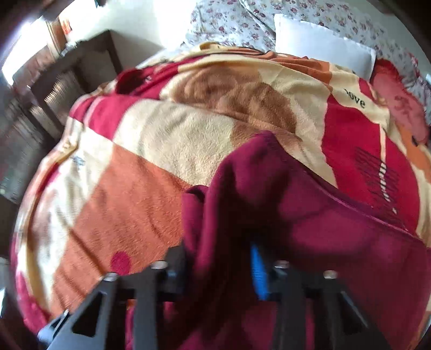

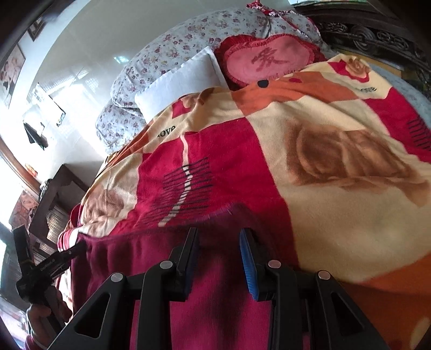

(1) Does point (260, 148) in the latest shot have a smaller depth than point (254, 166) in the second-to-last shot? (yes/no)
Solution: no
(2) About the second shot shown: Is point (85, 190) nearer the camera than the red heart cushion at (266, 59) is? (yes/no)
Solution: no
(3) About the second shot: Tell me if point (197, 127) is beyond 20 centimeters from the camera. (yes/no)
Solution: yes
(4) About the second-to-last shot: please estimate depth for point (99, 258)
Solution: 14.5 centimeters
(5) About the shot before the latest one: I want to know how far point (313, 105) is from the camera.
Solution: 20.1 centimeters
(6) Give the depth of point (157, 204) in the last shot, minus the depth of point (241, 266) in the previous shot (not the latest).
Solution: 15.9 centimeters
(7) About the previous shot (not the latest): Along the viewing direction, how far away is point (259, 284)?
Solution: 6.9 centimeters
